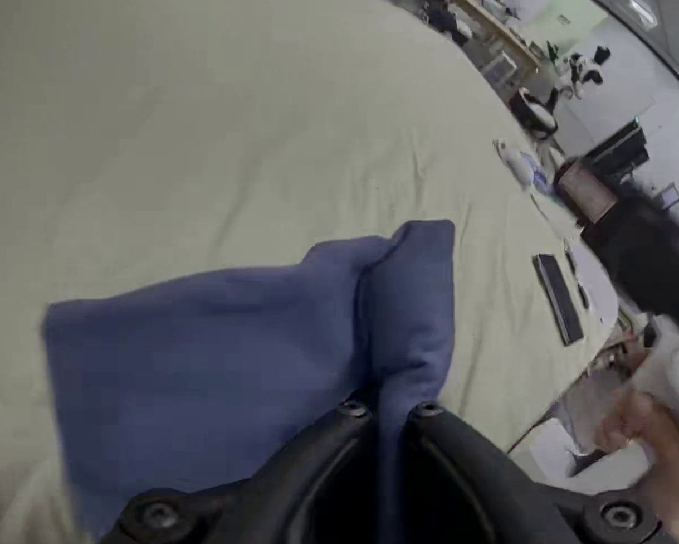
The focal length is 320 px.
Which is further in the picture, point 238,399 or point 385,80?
point 385,80

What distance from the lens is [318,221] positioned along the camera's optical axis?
0.289 m

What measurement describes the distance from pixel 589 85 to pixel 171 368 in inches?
174.80

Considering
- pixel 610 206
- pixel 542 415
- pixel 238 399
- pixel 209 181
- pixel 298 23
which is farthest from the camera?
pixel 298 23

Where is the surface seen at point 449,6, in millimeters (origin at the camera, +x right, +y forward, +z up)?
(1332, 3016, 3497)

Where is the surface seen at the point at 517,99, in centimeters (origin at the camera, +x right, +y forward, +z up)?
(219.0, 314.5, 216.8)

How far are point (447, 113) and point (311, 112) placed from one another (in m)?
0.342

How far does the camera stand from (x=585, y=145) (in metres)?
3.372

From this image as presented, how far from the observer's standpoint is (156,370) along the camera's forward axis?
166mm

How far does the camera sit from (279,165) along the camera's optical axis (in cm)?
29.3

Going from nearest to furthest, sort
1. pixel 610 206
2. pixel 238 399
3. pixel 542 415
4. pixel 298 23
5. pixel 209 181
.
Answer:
1. pixel 610 206
2. pixel 238 399
3. pixel 209 181
4. pixel 542 415
5. pixel 298 23

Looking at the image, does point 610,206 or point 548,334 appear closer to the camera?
point 610,206

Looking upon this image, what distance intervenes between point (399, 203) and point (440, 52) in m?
0.756

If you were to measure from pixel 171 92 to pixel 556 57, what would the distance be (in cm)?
428.6

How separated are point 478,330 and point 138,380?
0.321 meters

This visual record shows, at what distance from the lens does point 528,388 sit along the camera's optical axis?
32.6 cm

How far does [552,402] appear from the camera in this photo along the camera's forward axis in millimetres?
336

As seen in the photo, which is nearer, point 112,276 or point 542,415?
point 112,276

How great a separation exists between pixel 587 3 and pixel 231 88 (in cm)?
572.1

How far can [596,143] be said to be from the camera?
10.622 feet

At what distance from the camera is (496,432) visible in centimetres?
28.0

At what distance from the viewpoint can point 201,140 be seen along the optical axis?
0.854 feet

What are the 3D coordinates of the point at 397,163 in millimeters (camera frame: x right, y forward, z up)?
(74, 388, 140)
